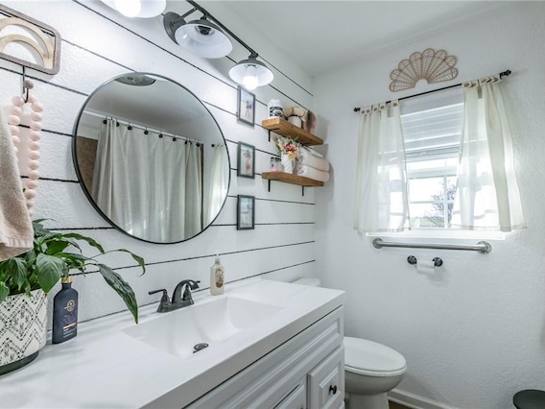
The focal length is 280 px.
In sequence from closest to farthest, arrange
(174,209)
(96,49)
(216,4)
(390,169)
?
(96,49), (174,209), (216,4), (390,169)

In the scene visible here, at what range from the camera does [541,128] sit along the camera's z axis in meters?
1.54

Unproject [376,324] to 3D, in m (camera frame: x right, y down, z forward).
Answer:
(0.78, 0.89, 2.05)

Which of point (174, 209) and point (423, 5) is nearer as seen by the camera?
point (174, 209)

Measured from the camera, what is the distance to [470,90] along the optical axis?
1.72 metres

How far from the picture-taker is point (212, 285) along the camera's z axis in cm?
139

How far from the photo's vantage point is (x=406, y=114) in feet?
6.57

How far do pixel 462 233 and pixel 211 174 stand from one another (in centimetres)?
164

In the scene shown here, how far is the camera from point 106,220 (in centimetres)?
107

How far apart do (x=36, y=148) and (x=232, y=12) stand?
1371 mm

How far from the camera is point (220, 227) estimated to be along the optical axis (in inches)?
60.8

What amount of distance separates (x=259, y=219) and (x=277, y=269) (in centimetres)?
41

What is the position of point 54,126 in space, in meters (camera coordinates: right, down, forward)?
(-0.73, -0.26, 0.94)

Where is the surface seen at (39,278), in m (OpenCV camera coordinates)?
(-0.51, 0.16, 0.61)

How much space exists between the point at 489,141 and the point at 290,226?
1.36m

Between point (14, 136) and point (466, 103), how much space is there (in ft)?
7.26

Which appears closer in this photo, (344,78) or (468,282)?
(468,282)

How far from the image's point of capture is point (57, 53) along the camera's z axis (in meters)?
0.94

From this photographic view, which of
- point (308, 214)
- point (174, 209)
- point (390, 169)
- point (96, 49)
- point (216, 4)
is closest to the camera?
point (96, 49)

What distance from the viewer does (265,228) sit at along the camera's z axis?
6.09 feet

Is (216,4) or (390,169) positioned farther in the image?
(390,169)

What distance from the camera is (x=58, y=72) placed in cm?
95

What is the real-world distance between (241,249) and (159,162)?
0.69m
